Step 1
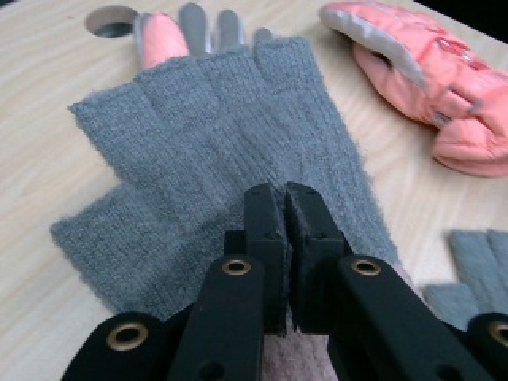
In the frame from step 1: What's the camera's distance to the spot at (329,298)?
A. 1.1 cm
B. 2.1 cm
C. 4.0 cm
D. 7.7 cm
D
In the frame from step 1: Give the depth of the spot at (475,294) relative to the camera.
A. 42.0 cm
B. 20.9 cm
B
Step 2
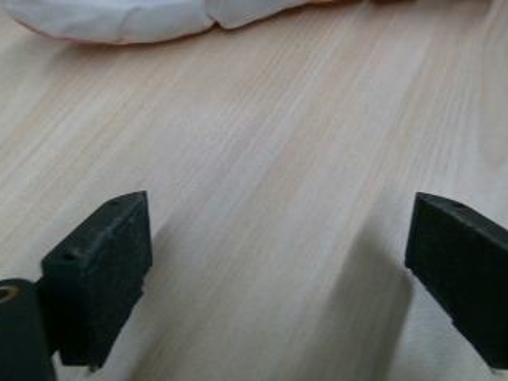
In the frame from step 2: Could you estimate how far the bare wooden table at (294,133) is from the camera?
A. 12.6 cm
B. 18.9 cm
A
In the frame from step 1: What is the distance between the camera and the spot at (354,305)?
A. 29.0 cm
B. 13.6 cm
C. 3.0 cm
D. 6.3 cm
D
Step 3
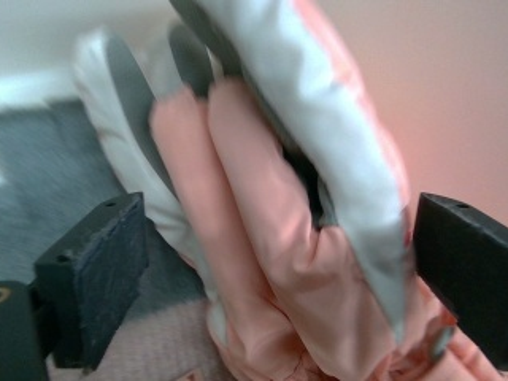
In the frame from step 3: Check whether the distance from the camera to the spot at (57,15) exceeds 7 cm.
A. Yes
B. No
A
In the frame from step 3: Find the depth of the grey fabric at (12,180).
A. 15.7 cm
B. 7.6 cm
A
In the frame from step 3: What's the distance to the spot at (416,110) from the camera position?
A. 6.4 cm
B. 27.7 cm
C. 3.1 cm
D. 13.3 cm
B
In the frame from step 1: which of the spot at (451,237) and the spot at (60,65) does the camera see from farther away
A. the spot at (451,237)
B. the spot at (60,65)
B
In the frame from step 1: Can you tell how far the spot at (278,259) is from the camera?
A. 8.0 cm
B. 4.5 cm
A
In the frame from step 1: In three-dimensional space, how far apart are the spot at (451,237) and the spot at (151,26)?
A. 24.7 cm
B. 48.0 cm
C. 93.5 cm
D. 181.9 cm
A
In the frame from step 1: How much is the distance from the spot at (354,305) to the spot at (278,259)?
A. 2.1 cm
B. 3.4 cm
A
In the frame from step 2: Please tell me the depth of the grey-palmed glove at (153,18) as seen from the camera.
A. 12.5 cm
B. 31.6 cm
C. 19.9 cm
A
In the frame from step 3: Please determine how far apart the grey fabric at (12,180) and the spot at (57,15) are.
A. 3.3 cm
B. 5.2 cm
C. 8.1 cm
C
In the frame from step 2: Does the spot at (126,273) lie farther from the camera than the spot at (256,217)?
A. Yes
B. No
B
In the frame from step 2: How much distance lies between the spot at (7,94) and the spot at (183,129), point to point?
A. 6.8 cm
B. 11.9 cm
A
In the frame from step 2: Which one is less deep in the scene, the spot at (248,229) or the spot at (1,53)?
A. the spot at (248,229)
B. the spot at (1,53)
A
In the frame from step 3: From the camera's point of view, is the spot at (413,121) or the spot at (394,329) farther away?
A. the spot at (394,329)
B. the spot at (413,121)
B
